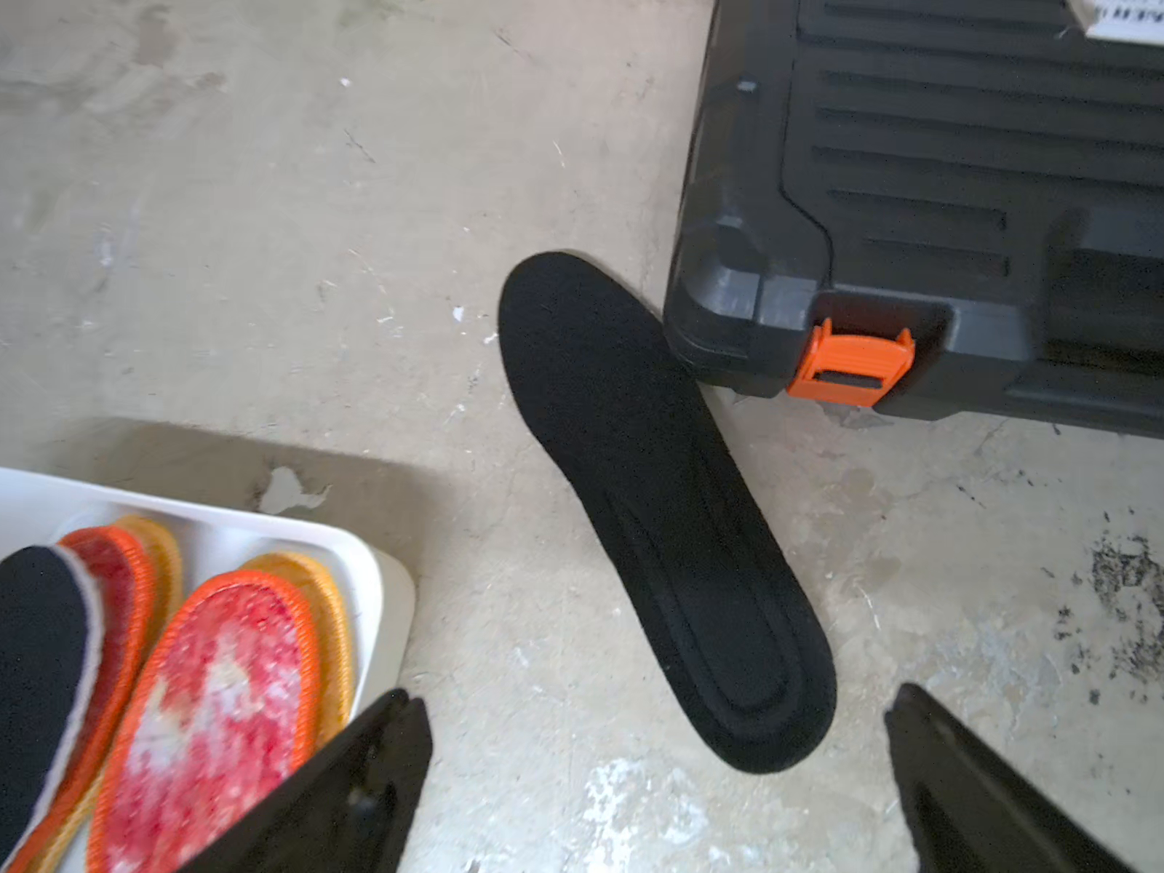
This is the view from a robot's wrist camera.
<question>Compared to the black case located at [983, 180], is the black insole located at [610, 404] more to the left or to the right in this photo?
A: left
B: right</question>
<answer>A: left</answer>
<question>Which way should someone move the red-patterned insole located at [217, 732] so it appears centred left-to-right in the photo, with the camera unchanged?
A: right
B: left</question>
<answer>A: right</answer>
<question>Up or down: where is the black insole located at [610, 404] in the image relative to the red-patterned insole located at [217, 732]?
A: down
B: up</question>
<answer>B: up</answer>
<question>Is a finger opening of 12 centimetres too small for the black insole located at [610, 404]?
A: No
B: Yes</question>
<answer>A: No</answer>
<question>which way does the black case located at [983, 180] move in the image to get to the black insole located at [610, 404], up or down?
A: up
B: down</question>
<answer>B: down</answer>
